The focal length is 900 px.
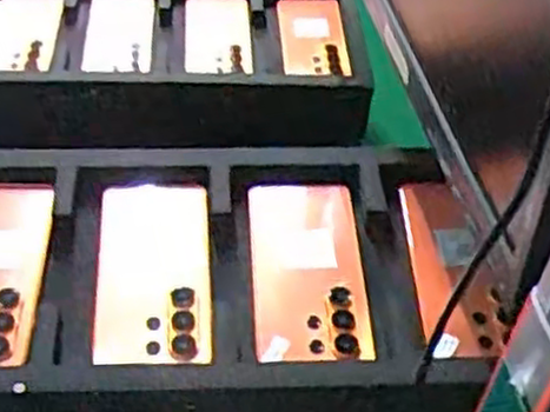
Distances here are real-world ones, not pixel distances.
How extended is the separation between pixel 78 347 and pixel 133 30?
2.118 feet

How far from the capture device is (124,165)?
28.03 inches

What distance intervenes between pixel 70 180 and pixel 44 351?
0.554ft

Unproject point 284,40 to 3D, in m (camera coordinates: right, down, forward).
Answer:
(0.012, -0.216, 1.178)

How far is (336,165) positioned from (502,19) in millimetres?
833

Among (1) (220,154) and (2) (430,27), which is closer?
(1) (220,154)

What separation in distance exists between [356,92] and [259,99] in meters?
0.117

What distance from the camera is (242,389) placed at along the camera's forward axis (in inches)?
22.08

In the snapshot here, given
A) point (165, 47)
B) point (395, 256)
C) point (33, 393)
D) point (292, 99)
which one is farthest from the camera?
point (165, 47)

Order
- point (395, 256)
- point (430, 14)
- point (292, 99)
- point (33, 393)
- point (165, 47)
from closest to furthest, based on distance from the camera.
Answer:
point (33, 393) < point (395, 256) < point (292, 99) < point (165, 47) < point (430, 14)

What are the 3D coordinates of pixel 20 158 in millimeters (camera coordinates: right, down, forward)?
(-200, -38, 706)

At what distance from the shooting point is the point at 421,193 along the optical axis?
0.720 metres

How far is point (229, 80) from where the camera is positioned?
1.084m

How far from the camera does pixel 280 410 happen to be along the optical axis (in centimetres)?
57.9

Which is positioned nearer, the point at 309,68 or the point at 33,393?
the point at 33,393

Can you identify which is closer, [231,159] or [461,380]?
[461,380]

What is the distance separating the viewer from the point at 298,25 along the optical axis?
1.187m

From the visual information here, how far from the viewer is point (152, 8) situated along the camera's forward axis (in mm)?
1137

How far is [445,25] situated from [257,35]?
441 mm

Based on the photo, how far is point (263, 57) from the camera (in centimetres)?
118.3

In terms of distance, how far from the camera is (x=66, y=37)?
3.662 feet

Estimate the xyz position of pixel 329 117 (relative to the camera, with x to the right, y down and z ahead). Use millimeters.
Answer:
(65, -108, 1089)

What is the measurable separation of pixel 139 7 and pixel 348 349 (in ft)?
2.212
